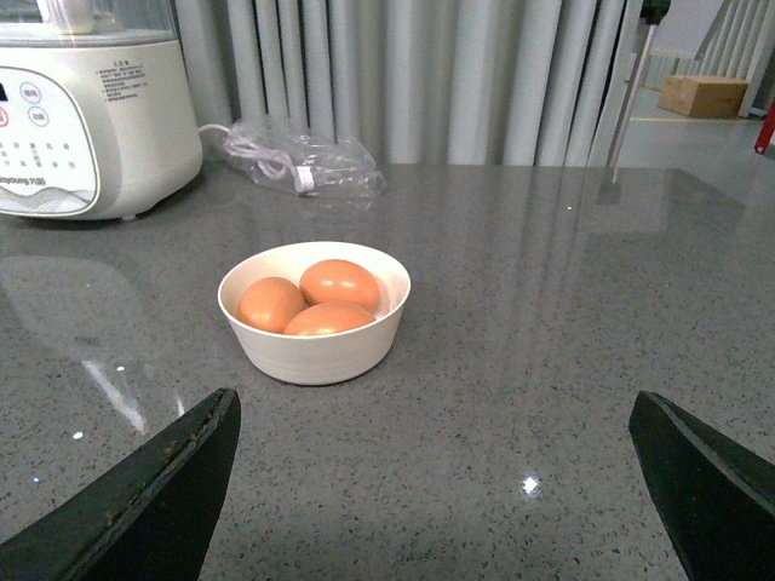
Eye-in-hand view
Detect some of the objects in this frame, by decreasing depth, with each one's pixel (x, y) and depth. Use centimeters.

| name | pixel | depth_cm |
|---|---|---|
| white curtain | [541, 82] | 66.2 |
| white power cable | [274, 164] | 64.6 |
| clear plastic bag | [311, 166] | 58.7 |
| white kitchen appliance | [97, 118] | 43.1 |
| brown egg | [329, 280] | 32.9 |
| brown egg | [269, 304] | 29.7 |
| brown egg | [323, 318] | 27.9 |
| white bowl | [340, 357] | 27.3 |

